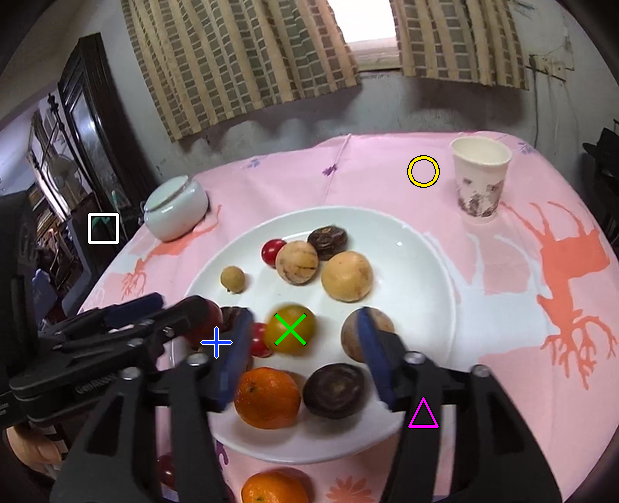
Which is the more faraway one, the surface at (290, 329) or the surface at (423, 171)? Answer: The surface at (423, 171)
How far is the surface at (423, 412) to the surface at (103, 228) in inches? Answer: 77.0 inches
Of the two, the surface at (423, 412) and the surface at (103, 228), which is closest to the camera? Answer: The surface at (423, 412)
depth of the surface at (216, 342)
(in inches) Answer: 3.5 inches
